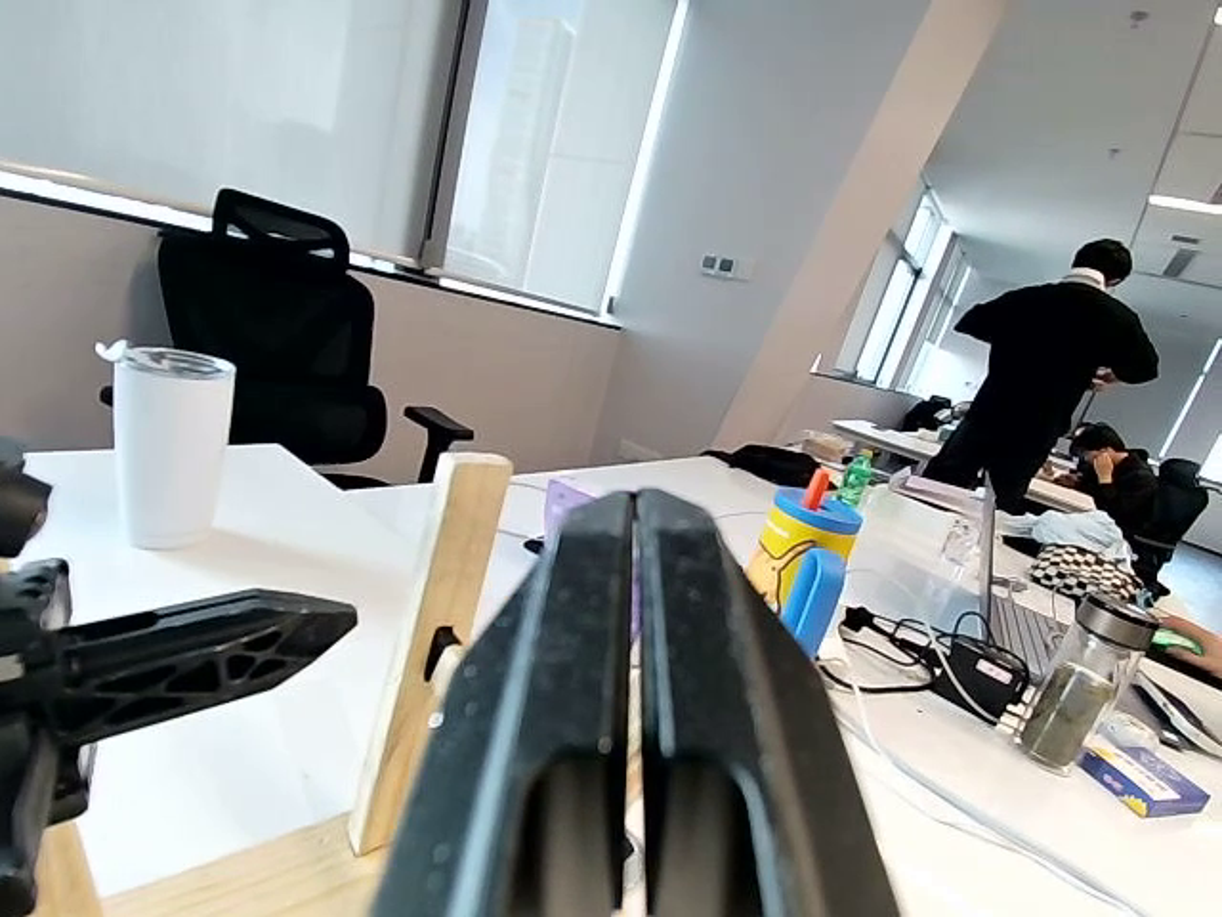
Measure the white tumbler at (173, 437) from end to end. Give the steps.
Real span ≈ 17.9 cm
Edges: (173, 350), (173, 547)
Span in pixels = 547 − 350 = 197 px
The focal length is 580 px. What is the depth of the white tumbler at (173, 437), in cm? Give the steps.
Distance = focal length × real span / span in pixels = 580 × 17.9 / 197 = 52.7 cm
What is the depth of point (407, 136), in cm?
174.5
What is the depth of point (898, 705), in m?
0.631
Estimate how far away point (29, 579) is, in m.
0.164
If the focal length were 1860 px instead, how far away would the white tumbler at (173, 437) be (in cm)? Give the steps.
Distance = focal length × real span / span in pixels = 1860 × 17.9 / 197 = 169.0 cm
